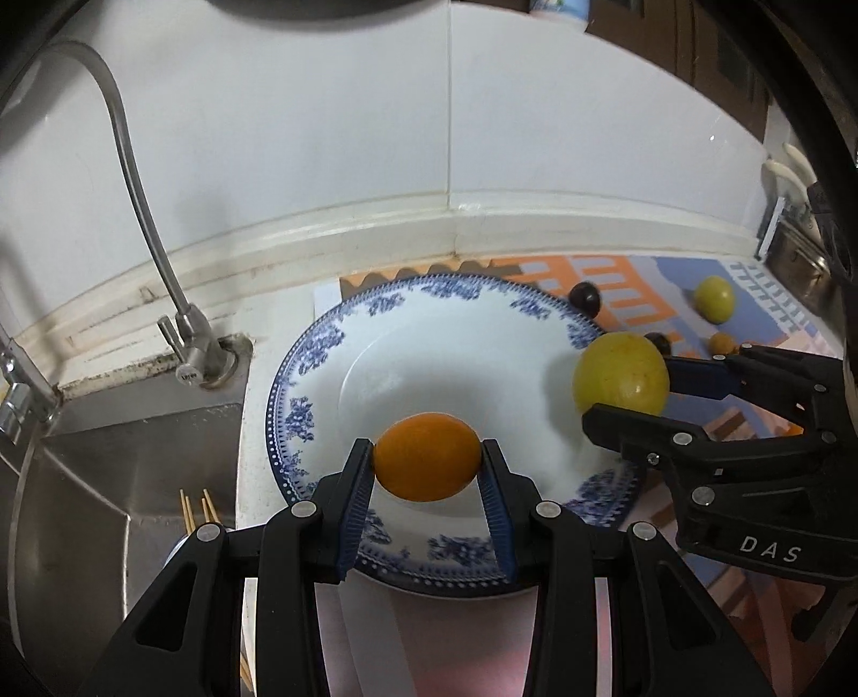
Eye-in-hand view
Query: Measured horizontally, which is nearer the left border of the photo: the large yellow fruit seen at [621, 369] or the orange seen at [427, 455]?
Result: the orange
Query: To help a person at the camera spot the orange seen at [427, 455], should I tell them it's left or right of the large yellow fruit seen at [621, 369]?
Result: left
